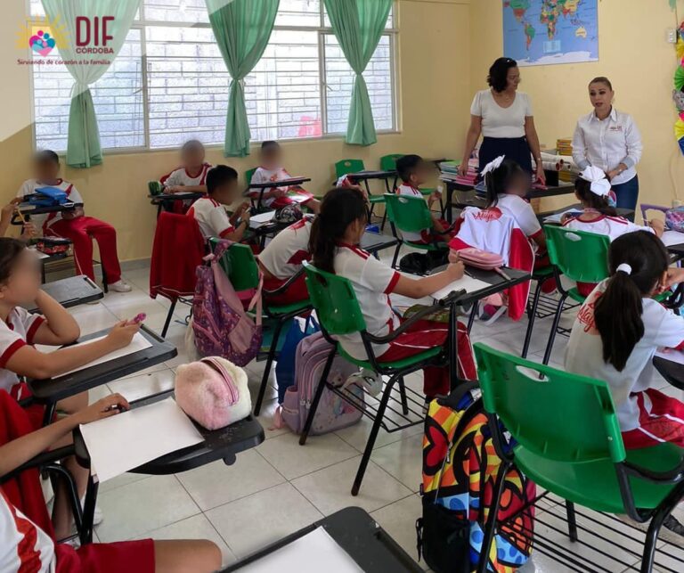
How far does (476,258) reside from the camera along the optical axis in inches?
99.3

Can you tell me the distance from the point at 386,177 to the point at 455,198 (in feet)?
2.56

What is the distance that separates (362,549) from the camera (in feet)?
2.99

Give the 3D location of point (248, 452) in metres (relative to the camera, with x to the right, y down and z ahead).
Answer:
(-0.36, 0.64, 2.69)

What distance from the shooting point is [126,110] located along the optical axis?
5.56 m

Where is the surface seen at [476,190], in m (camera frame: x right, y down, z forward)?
(0.87, -0.63, 4.50)

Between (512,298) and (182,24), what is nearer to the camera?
(512,298)

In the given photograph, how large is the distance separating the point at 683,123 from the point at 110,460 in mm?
5178

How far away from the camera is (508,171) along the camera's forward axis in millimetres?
3580

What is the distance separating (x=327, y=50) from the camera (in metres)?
6.41

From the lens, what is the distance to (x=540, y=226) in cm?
356

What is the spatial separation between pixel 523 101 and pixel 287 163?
7.67ft

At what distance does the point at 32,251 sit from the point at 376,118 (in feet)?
17.1

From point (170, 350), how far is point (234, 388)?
23.4 inches

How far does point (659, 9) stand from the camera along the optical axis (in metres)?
5.27

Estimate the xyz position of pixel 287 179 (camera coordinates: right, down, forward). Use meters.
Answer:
(-0.43, -0.85, 5.48)

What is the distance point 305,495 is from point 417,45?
553cm

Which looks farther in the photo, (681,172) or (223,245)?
(681,172)

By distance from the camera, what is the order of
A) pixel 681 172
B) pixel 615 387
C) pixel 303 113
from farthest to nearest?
1. pixel 303 113
2. pixel 681 172
3. pixel 615 387

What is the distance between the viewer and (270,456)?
2.65 meters

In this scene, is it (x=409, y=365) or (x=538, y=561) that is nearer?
(x=538, y=561)

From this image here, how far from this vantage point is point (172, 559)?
4.31 ft

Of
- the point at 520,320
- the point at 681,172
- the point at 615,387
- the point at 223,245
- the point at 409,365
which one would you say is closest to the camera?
the point at 615,387
